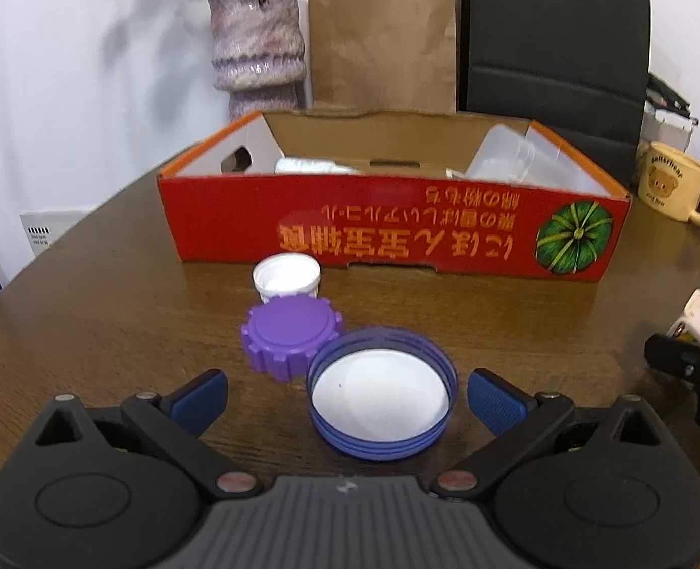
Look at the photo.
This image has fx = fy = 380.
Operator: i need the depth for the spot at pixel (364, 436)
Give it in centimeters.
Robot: 14.6 cm, roughly.
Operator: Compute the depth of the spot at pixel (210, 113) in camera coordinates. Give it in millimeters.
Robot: Close to 590 mm.
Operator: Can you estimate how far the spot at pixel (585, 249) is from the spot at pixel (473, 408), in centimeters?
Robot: Looks like 16.7 cm.
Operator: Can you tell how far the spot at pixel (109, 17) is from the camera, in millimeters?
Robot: Approximately 481 mm.
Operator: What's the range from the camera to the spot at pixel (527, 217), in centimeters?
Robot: It's roughly 21.7 cm from the lens.
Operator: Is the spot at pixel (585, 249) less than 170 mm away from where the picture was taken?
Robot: nope
